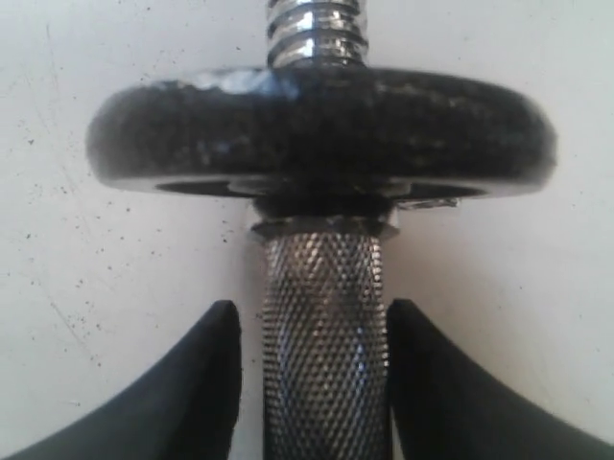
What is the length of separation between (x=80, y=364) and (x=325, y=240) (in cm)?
7.1

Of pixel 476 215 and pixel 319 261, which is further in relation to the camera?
pixel 476 215

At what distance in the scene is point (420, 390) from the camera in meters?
0.086

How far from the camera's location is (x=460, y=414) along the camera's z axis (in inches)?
2.74

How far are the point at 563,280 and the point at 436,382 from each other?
8.7 centimetres

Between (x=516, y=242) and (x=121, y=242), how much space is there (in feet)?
0.376

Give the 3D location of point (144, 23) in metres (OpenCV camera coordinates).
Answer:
(-0.044, -0.051, 0.131)

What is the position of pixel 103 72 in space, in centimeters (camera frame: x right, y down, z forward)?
(-5.4, -3.6, 12.6)

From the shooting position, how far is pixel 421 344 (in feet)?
0.301

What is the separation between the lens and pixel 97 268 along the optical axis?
0.115m

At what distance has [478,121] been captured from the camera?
0.053 metres

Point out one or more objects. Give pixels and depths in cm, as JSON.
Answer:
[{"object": "knurled grip", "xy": [325, 326], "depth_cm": 8.0}]

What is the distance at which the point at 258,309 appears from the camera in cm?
11.9

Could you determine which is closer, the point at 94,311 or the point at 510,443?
the point at 510,443

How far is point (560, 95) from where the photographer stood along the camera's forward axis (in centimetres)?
16.2

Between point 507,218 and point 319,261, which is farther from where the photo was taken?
point 507,218

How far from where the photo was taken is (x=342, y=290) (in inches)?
3.19

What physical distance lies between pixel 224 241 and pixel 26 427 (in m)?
0.061
